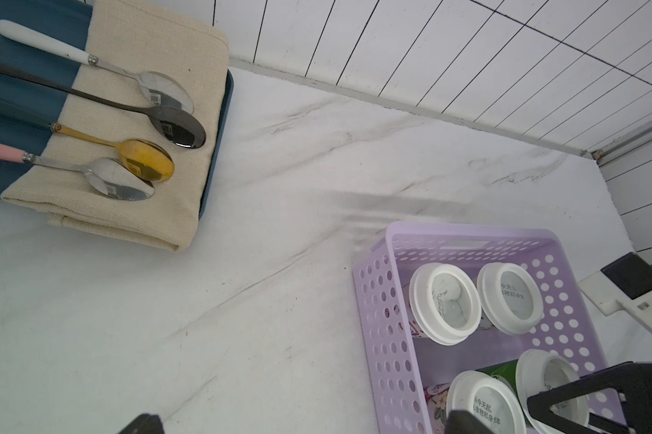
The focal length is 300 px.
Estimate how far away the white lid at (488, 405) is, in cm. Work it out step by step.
True size: about 6.9 cm
Opposite edges: (450, 385), (525, 426)
Apparent size = sqrt((525 - 450)^2 + (426 - 385)^2) = 85 px
Distance = focal length * true size / apparent size = 300 * 6.9 / 85 = 24.4 cm
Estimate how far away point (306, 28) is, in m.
0.368
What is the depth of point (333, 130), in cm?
40.4
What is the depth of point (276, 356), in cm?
28.3
